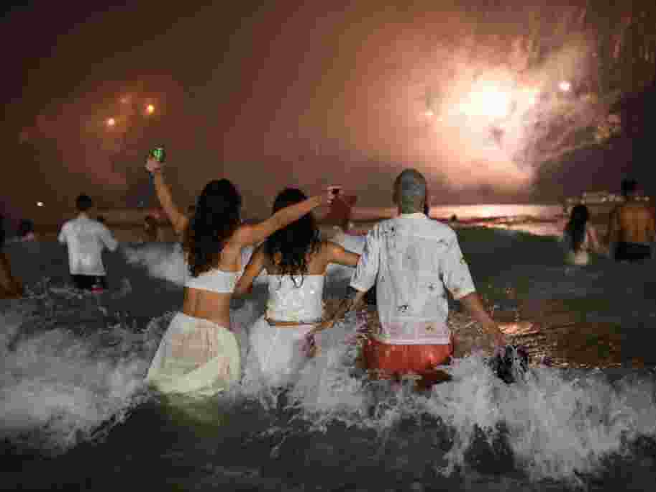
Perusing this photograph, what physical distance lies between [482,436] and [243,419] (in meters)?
1.74

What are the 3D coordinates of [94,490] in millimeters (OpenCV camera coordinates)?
(-1383, 1447, 3098)

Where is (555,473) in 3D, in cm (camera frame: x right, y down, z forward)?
(140, 140, 325)

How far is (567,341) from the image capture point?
6.71 meters

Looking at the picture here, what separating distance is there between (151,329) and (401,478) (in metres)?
5.22

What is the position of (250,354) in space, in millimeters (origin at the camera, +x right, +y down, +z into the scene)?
(-659, 922, 4469)

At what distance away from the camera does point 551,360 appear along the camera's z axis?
589 centimetres

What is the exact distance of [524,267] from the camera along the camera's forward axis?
1440cm

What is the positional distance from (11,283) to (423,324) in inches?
190

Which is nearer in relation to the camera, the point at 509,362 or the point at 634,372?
the point at 509,362

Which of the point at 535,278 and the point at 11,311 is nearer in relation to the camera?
the point at 11,311

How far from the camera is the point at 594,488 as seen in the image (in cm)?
310

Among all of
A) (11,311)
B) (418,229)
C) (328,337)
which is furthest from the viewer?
(11,311)

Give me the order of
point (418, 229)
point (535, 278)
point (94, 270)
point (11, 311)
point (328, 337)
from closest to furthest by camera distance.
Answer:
point (418, 229) < point (328, 337) < point (11, 311) < point (94, 270) < point (535, 278)

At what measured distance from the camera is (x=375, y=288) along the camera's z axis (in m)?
3.92

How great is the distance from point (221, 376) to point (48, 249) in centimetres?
1443

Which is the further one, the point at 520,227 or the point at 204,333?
the point at 520,227

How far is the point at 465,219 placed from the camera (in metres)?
43.3

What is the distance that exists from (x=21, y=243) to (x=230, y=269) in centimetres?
1363

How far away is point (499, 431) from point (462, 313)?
4.88 metres

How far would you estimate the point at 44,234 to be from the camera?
27054mm

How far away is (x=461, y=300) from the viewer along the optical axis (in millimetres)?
3619

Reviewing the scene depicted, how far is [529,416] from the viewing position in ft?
12.1
